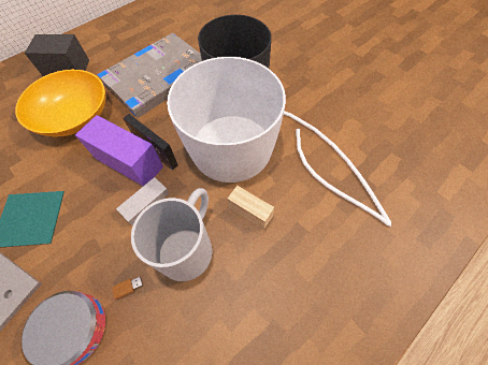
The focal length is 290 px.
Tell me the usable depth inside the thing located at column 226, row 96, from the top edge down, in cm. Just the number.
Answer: 12.0
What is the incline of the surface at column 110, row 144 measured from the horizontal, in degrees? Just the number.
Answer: 0
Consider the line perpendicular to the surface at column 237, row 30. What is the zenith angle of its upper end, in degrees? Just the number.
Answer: 90
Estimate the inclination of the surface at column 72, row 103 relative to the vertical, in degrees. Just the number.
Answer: 88
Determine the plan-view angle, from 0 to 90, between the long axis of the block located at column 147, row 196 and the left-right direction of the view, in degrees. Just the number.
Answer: 47
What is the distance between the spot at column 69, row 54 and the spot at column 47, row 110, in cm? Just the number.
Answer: 11.2
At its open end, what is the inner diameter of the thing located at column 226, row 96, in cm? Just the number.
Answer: 15.6
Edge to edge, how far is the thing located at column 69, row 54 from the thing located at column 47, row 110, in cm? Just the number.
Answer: 2.2
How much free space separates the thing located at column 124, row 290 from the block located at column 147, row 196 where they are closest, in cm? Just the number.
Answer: 7.9
